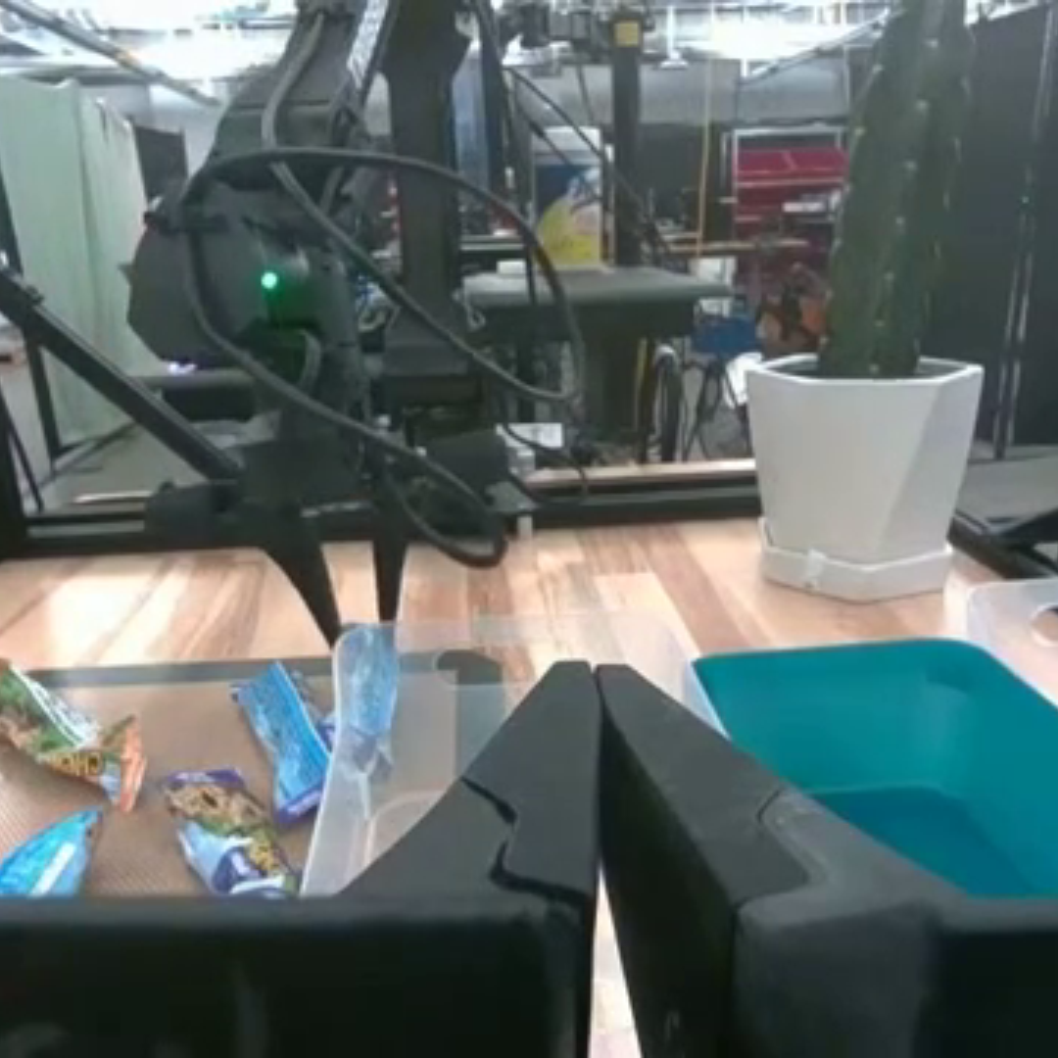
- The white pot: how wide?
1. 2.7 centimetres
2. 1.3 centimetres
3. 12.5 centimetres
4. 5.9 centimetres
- 3
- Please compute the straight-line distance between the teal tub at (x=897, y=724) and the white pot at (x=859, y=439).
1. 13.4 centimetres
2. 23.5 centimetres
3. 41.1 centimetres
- 2
